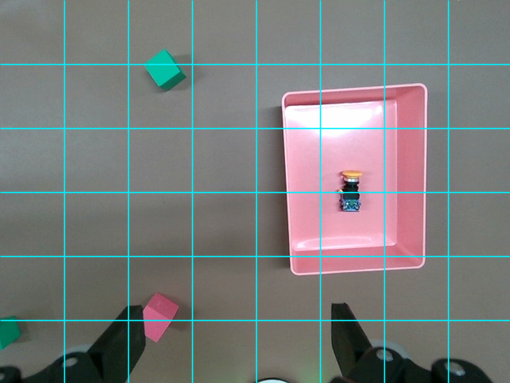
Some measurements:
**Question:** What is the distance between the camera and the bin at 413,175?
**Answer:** 0.583 m.

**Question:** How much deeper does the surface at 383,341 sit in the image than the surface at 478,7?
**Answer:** 0.114 m.

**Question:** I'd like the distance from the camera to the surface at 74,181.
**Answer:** 0.666 m.

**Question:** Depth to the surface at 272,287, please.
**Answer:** 0.686 m.

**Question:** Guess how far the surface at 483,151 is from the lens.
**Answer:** 0.625 m.

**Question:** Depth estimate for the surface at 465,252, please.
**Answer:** 0.659 m.

